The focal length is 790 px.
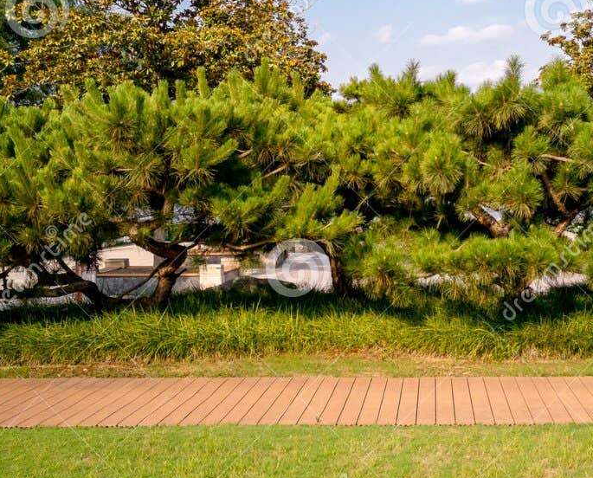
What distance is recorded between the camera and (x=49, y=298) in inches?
455

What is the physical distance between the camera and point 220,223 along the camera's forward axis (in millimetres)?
9098

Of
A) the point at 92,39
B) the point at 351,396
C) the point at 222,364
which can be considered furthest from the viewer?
the point at 92,39

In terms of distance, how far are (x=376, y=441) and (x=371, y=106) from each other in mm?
4738

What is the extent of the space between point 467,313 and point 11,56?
625 inches

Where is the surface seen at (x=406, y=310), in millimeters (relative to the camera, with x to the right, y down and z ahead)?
(1345, 859, 9671)

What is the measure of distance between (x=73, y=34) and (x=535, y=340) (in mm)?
14214

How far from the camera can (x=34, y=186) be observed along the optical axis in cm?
878

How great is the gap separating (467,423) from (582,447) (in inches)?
41.2

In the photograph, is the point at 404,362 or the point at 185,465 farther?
the point at 404,362

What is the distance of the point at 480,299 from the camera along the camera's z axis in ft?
29.6

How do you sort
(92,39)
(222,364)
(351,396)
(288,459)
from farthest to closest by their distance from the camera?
(92,39) → (222,364) → (351,396) → (288,459)

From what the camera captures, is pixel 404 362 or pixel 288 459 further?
pixel 404 362

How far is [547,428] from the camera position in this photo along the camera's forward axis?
6.11 meters

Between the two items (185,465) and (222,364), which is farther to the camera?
(222,364)

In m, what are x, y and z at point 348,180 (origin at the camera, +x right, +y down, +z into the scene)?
(0.60, -0.67, 9.11)

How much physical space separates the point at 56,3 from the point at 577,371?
17627 mm

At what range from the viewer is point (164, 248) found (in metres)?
9.69

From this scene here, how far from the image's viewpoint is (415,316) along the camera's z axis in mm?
9479

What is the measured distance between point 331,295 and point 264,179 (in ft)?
7.15

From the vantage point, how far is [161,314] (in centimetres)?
960

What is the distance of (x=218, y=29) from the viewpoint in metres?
18.0

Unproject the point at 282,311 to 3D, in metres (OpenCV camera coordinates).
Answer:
(-0.13, 0.84, 9.73)
